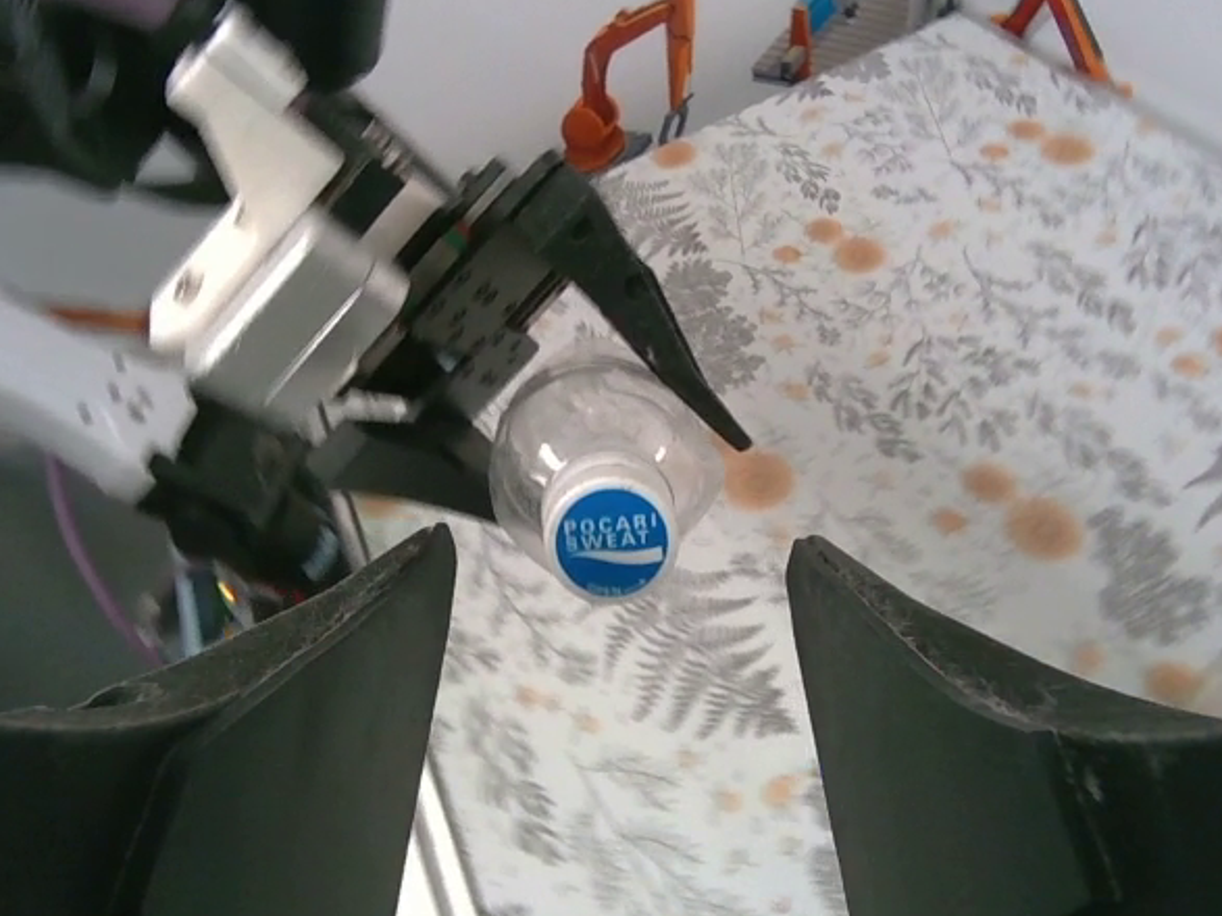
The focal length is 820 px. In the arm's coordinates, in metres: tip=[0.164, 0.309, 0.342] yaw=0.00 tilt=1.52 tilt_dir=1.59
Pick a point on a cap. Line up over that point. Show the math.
Cap: at (608, 504)
Where the gripper would land: (752, 873)
Gap right in the image ≈ -0.006 m
Gap up in the image ≈ 0.021 m
Image right, in the arm's axes = (cos(yaw), sin(yaw)) = (cos(0.00), sin(0.00)) = (1.000, 0.000)
Image up, in the arm's axes = (-sin(yaw), cos(yaw)) = (0.000, 1.000)
Move = gap right × image right + gap up × image up = -0.006 × (1.000, 0.000) + 0.021 × (0.000, 1.000) = (-0.006, 0.021) m
New position = tip + move = (0.164, 0.309) + (-0.006, 0.021) = (0.158, 0.330) m
Length of the move = √((-0.006)² + 0.021²) = 0.022 m
Lined up before the move (within 0.02 m)? 0.022 ≥ 0.02, so no
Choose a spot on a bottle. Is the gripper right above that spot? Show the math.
Bottle: at (604, 463)
Where the gripper would land: (752, 873)
Gap right in the image ≈ -0.008 m
Gap up in the image ≈ 0.035 m
Image right, in the arm's axes = (cos(yaw), sin(yaw)) = (cos(0.00), sin(0.00)) = (1.000, 0.000)
Image up, in the arm's axes = (-sin(yaw), cos(yaw)) = (0.000, 1.000)
Move = gap right × image right + gap up × image up = -0.008 × (1.000, 0.000) + 0.035 × (0.000, 1.000) = (-0.008, 0.035) m
New position = tip + move = (0.164, 0.309) + (-0.008, 0.035) = (0.156, 0.344) m
Length of the move = √((-0.008)² + 0.035²) = 0.036 m
Lined up (within 0.02 m)? 0.036 ≥ 0.02, so no
